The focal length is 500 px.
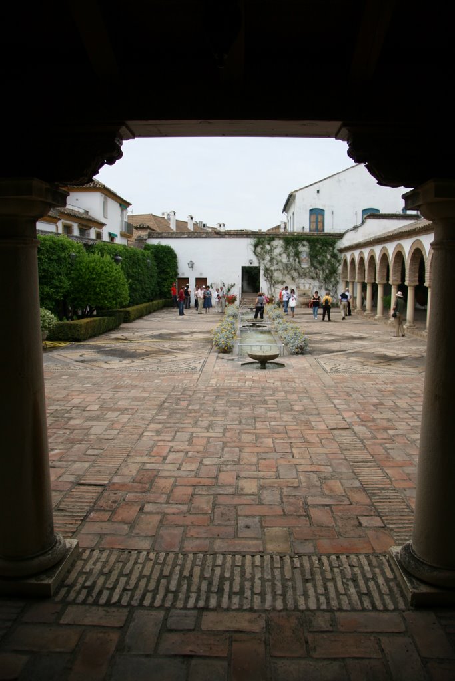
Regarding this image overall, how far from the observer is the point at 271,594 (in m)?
3.54

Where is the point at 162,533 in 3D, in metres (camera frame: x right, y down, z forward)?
(-0.57, 1.70, 4.38)

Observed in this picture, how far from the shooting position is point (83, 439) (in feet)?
22.4

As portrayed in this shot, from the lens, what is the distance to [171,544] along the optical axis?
4188mm

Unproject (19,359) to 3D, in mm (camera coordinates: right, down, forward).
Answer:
(-1395, 127, 3340)

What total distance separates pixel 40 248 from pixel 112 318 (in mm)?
4578

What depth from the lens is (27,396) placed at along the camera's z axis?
340 cm

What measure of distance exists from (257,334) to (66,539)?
16.3m

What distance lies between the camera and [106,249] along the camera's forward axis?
78.6ft

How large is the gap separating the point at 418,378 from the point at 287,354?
451cm

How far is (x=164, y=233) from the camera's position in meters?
36.5

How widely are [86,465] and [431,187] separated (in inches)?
187

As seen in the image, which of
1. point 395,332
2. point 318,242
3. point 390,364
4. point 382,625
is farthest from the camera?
point 318,242

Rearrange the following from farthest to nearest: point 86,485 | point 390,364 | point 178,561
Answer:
1. point 390,364
2. point 86,485
3. point 178,561

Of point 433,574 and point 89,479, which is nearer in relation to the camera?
point 433,574

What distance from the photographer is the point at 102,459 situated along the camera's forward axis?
6.12 metres

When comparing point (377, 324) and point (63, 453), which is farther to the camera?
point (377, 324)

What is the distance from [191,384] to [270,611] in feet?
23.3

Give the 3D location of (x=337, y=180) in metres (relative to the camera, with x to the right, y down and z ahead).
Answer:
(8.80, -12.83, 39.84)

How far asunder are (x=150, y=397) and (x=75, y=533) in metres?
4.90

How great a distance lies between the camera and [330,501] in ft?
16.4

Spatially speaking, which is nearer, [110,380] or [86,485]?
[86,485]

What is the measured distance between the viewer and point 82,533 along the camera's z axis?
439cm
